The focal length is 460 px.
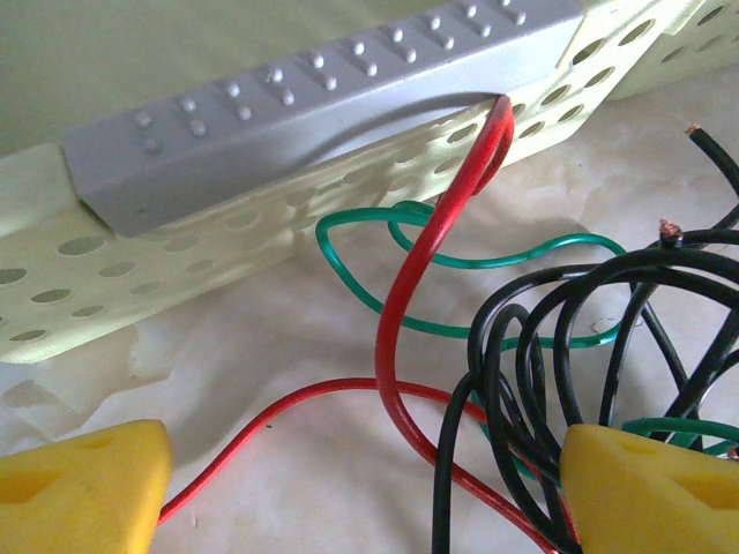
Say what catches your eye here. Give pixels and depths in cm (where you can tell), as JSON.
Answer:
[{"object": "thin green wire", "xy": [543, 246]}, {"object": "pale yellow-green plastic basket", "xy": [173, 266], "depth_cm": 11.0}, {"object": "thin red wire", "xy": [390, 335]}]

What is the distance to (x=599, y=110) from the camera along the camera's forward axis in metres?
0.168

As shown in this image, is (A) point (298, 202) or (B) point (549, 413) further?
(B) point (549, 413)

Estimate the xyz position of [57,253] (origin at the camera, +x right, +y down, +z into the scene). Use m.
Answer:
(-0.056, -0.005, 0.083)

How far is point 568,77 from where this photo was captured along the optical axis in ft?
0.367

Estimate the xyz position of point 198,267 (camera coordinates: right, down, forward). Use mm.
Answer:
(-42, -4, 116)

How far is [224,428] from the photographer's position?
0.417ft

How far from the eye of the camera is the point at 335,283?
142 millimetres

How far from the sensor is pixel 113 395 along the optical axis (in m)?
0.129

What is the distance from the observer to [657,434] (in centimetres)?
11.8

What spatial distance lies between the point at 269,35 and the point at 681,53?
144 millimetres

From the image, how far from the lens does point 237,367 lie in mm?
133

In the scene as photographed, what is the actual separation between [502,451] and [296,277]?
79 millimetres

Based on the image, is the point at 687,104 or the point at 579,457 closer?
the point at 579,457

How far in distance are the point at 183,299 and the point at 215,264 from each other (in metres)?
0.021

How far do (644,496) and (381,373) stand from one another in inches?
1.81

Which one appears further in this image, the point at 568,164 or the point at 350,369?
the point at 568,164

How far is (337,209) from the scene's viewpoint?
123 mm
